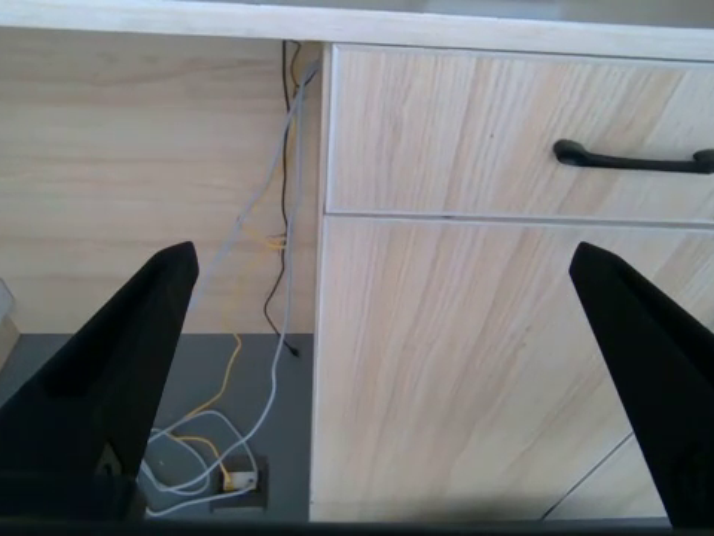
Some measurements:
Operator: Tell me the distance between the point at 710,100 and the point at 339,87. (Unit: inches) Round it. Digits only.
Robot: 9
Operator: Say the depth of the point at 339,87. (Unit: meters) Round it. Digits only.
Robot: 0.31
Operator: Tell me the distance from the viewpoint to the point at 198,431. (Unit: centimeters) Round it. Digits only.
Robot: 107
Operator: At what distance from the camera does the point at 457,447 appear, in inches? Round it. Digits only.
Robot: 25
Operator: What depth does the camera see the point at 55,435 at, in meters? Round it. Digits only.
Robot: 0.07
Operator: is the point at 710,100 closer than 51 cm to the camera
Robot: yes
